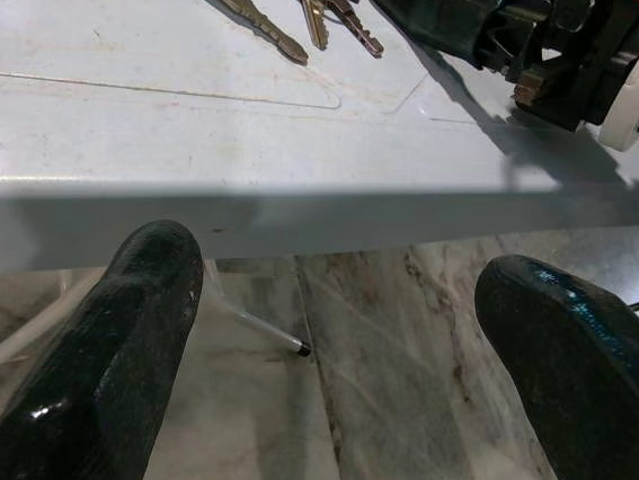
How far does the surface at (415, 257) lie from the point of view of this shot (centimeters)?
118.3 cm
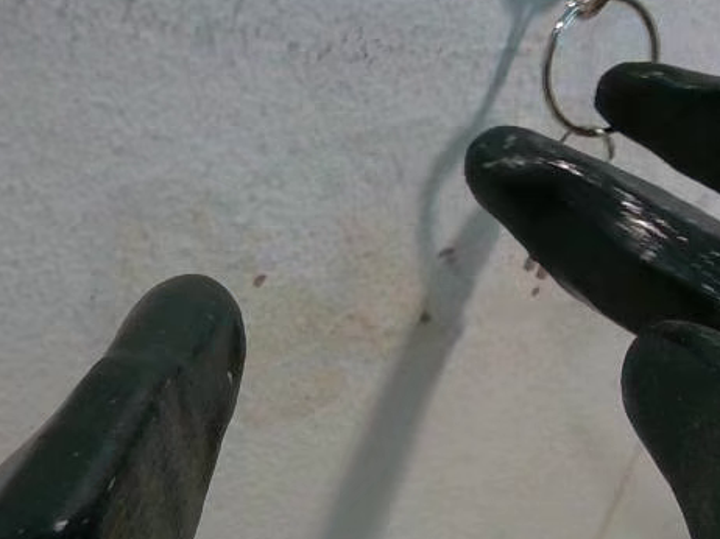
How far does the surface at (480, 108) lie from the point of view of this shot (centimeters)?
20.2 cm
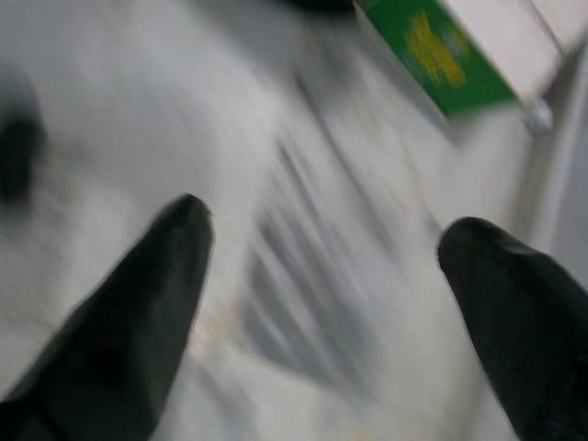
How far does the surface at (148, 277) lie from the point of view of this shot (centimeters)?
6.6 cm
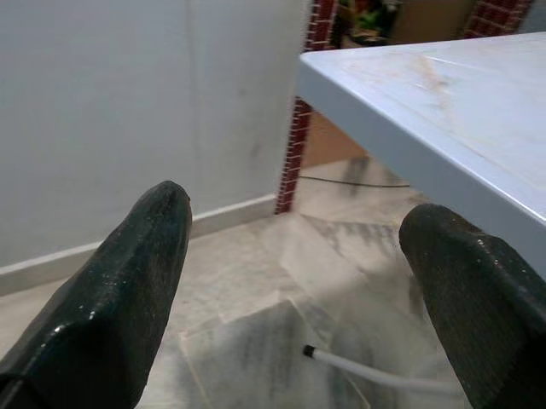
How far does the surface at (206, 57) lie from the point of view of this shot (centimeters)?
81.5 cm
